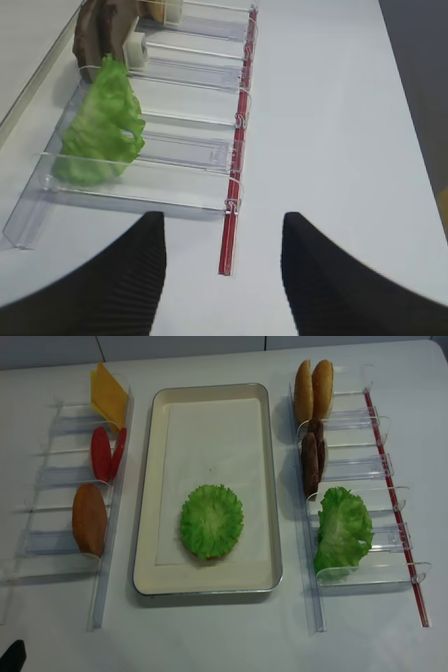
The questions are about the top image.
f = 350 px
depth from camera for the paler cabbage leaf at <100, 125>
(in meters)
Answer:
I'd estimate 0.294 meters.
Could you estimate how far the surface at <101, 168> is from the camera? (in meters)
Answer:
It's 0.309 meters away.
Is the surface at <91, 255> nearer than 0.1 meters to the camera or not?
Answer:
nope
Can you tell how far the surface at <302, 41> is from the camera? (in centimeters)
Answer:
Its depth is about 48.7 centimeters.
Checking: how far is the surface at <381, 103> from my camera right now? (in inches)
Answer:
About 16.9 inches.
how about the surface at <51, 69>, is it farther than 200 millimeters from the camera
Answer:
yep
